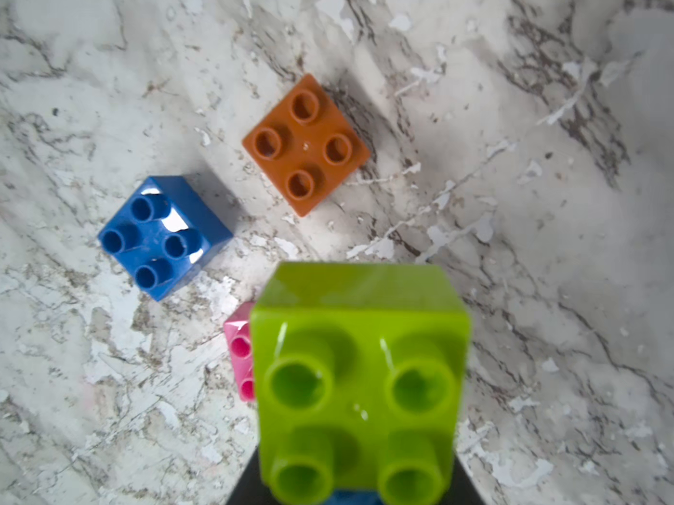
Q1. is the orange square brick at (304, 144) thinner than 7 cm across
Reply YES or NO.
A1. YES

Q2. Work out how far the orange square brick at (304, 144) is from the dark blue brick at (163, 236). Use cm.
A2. about 6.0 cm

